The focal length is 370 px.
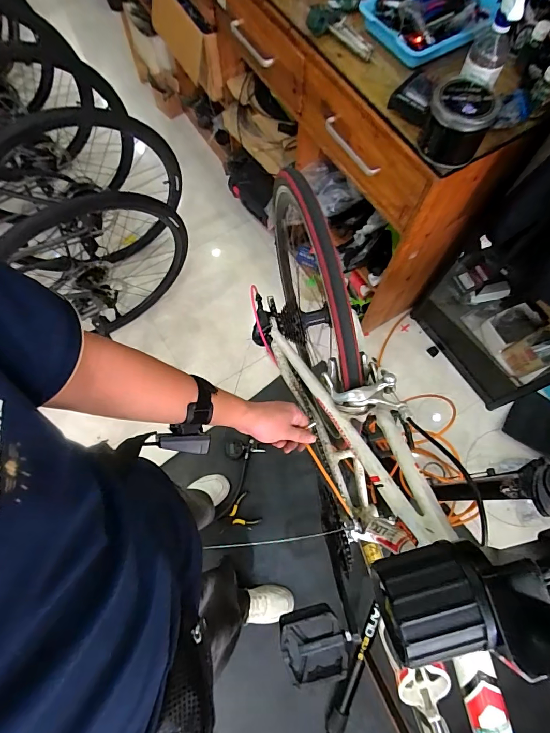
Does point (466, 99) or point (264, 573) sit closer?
point (466, 99)

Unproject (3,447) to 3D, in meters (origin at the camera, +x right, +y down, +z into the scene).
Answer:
(-0.148, 0.045, 0.203)

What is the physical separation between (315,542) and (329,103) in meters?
1.313

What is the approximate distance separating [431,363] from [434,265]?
0.442 m

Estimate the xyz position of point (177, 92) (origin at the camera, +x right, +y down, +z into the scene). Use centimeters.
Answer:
(-47.4, -133.8, 191.3)

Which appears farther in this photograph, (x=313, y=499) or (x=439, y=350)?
(x=439, y=350)

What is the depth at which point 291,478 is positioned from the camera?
1.335 meters

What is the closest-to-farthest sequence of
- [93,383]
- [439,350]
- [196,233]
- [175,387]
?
1. [93,383]
2. [175,387]
3. [439,350]
4. [196,233]

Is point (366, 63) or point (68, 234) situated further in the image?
point (68, 234)

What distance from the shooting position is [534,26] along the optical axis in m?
0.919

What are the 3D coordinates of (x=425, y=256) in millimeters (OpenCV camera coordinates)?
(494, -354, 1222)

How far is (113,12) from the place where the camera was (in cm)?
211.9

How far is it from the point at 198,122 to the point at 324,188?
3.143 ft

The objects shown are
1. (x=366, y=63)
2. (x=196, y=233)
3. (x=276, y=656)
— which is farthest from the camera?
(x=196, y=233)

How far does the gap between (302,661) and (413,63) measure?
52.00 inches

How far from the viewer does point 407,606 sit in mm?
174

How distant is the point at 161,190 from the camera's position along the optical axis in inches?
57.20

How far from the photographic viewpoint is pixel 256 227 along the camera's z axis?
171.4cm

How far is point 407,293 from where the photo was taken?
1.406 metres

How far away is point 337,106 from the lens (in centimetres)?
98.2

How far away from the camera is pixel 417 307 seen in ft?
5.042

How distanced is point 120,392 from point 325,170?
4.009 ft

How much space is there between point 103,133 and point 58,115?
1.706 feet
